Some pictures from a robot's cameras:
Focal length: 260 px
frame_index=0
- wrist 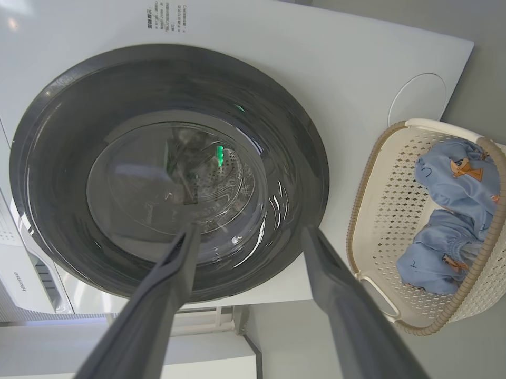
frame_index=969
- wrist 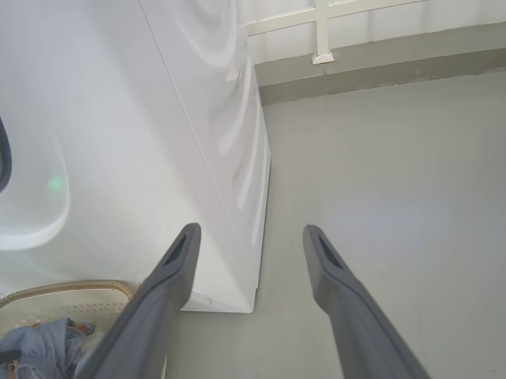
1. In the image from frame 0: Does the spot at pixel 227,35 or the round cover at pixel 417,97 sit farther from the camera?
The round cover at pixel 417,97
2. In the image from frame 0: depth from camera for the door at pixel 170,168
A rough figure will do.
0.43 m
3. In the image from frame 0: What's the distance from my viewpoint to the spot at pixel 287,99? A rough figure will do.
0.32 m
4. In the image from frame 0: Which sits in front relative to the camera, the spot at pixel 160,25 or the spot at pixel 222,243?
The spot at pixel 160,25
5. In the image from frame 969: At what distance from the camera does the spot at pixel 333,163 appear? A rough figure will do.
0.62 m
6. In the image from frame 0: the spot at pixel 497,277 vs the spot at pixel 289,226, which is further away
The spot at pixel 289,226
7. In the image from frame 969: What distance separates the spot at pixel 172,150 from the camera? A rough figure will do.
0.19 m
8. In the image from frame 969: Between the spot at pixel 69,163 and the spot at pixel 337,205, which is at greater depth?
The spot at pixel 337,205
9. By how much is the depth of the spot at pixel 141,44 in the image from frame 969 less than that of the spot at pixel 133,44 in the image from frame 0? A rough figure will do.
0.14 m
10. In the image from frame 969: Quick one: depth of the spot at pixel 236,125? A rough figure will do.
0.36 m
